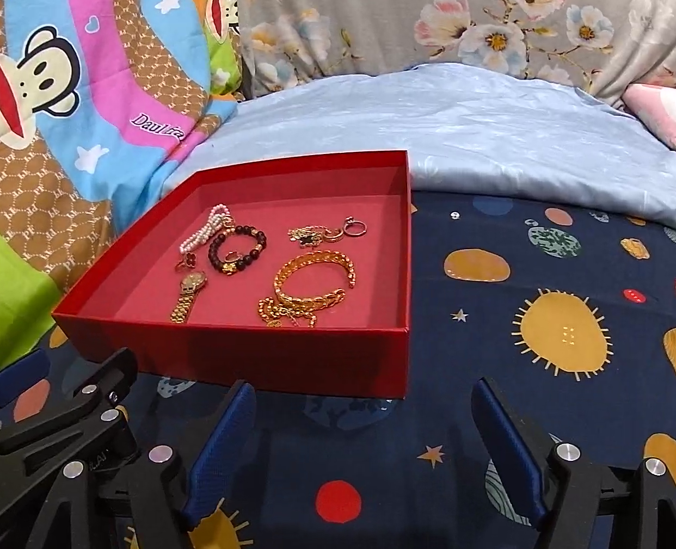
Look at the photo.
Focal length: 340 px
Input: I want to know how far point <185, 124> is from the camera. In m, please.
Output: Somewhere near 0.500 m.
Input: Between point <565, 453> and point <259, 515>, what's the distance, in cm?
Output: Approximately 12.2 cm.
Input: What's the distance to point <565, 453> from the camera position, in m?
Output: The depth is 0.060 m.
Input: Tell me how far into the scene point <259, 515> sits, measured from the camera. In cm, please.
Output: Depth: 11.5 cm.
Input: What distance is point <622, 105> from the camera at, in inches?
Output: 26.8 in.
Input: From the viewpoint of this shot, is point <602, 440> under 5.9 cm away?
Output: no
